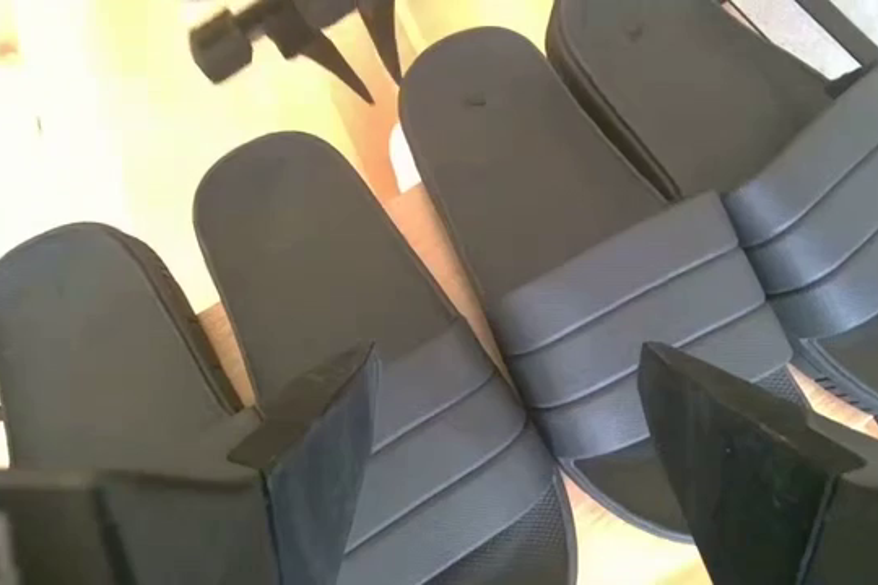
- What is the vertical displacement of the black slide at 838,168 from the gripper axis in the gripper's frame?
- 3.2 cm up.
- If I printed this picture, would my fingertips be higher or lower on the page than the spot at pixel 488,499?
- Higher.
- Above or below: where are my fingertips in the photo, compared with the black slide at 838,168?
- Below.
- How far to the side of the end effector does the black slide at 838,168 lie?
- 12.0 cm to the right.
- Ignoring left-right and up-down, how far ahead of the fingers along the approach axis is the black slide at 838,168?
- 8.8 cm.
